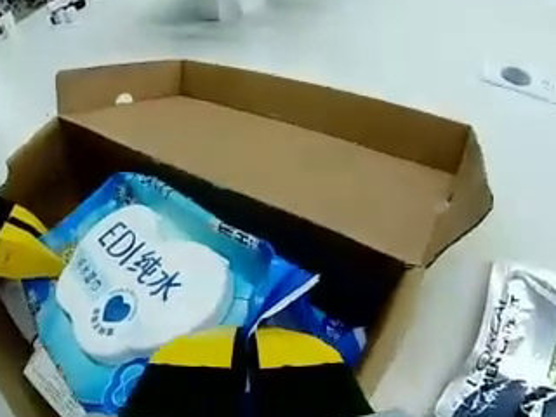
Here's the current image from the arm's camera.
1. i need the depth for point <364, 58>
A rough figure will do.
406 millimetres.
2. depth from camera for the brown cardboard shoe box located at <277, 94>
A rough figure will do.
315 millimetres.
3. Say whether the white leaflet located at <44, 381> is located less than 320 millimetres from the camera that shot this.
Yes.
